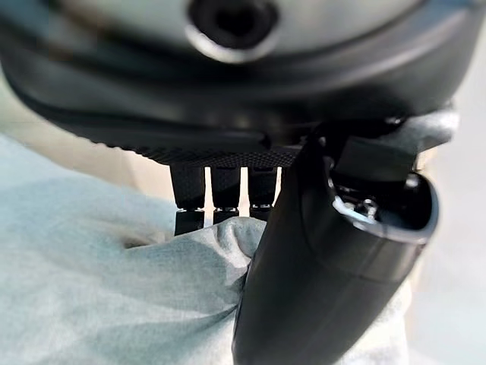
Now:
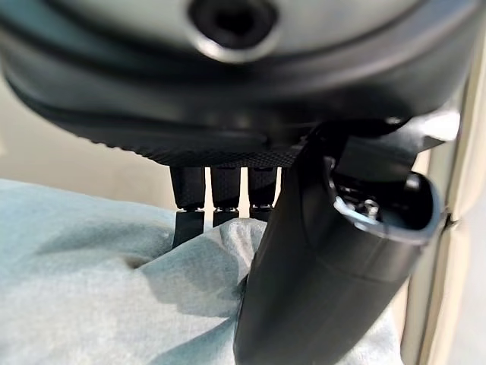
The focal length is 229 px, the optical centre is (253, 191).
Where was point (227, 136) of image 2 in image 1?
on the gripper
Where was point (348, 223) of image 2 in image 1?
on the gripper
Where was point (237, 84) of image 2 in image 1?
on the gripper
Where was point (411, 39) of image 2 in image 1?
on the gripper
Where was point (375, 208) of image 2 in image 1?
on the gripper
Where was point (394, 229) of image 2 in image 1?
on the gripper
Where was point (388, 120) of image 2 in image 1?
on the gripper
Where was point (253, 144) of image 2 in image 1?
on the gripper
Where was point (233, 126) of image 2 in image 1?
on the gripper
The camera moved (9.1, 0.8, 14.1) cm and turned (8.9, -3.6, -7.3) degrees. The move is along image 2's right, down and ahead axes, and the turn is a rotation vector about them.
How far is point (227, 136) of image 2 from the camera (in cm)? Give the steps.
Same point in image 1: it moves with the camera, so can't triangulate
Estimated depth: about 6.2 cm
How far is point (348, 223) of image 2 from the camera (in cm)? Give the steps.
Same point in image 1: it moves with the camera, so can't triangulate
Estimated depth: about 6.3 cm
